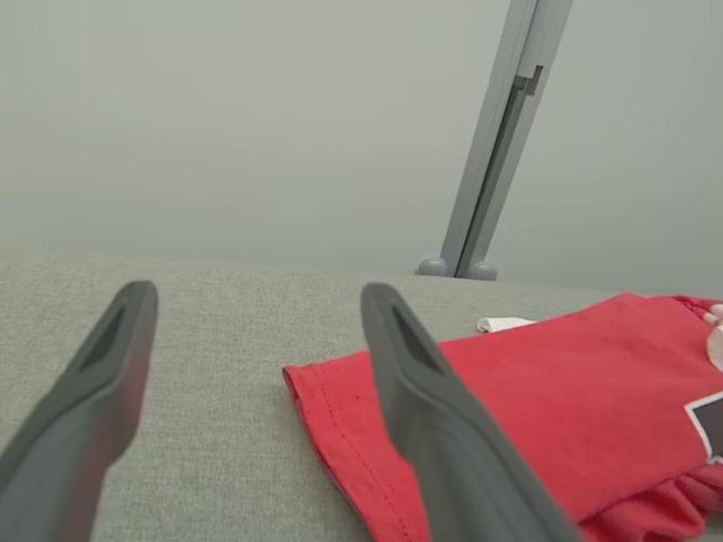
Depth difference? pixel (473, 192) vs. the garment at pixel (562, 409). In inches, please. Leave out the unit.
19.0
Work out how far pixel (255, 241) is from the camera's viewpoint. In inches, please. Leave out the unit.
28.1
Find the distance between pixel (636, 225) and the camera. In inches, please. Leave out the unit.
30.6
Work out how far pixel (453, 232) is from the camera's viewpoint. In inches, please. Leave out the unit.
29.5
